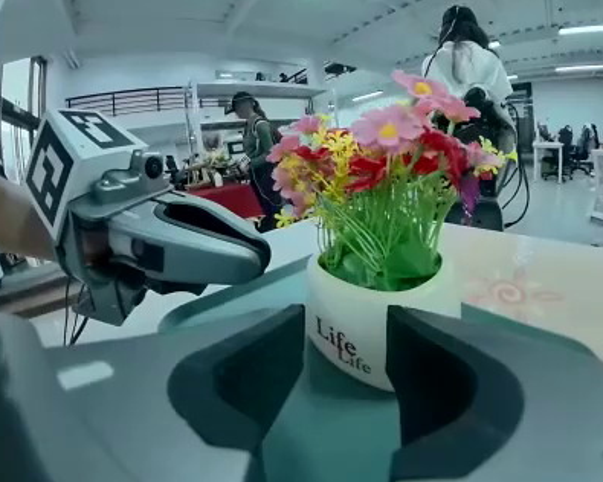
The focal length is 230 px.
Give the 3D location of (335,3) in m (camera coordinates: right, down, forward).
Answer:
(0.289, -3.062, 2.037)

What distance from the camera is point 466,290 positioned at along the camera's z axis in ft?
0.725

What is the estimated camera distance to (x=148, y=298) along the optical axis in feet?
1.055

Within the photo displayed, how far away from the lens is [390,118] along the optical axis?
0.093 meters

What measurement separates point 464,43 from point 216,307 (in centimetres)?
114.2

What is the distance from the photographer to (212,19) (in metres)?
2.198

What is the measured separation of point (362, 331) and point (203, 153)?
2.613 metres

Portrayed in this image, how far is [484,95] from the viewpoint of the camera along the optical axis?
1.671ft

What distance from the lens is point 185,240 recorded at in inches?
5.35

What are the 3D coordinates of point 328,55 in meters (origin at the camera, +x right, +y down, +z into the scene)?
(0.361, -3.231, 3.239)

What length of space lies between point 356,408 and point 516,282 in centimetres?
22.4

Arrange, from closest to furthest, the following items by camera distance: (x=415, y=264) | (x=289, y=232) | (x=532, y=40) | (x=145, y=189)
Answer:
(x=415, y=264), (x=145, y=189), (x=289, y=232), (x=532, y=40)

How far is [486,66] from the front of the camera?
53.4 cm

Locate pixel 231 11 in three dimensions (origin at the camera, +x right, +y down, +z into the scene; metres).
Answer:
(-1.060, -2.801, 2.065)

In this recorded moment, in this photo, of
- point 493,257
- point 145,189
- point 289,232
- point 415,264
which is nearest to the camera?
point 415,264

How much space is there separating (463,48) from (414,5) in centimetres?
277.3

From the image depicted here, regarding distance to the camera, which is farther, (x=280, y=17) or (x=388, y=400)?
(x=280, y=17)

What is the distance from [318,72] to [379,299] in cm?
423.7

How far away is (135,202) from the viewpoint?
0.156 metres

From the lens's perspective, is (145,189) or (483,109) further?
(483,109)

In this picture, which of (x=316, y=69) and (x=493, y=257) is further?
(x=316, y=69)

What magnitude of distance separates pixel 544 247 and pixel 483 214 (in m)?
0.607

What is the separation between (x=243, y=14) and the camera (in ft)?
6.280
